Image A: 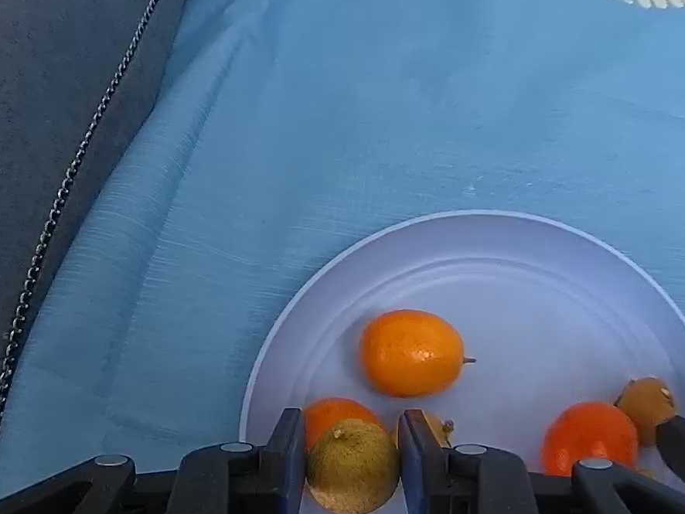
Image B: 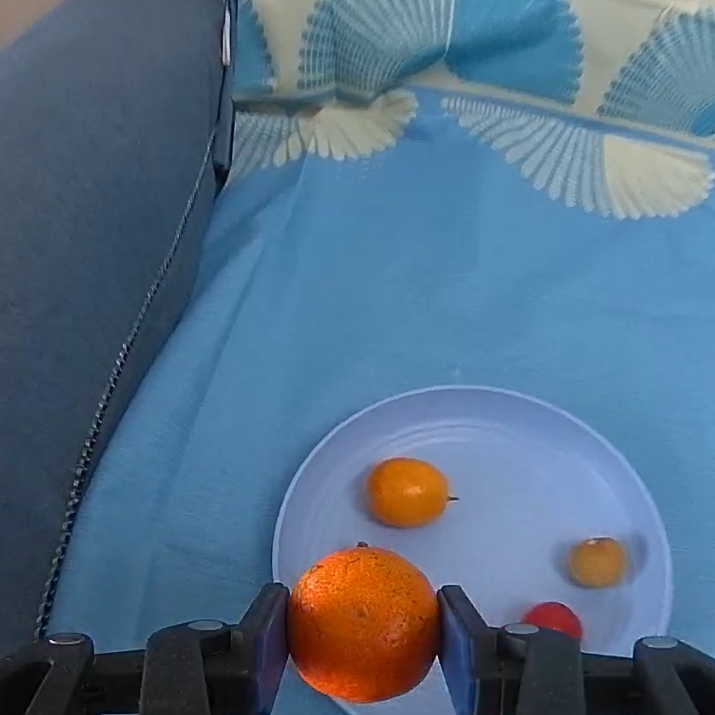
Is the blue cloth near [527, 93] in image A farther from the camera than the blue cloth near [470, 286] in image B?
No
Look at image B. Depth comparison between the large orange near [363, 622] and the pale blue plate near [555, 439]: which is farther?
pale blue plate
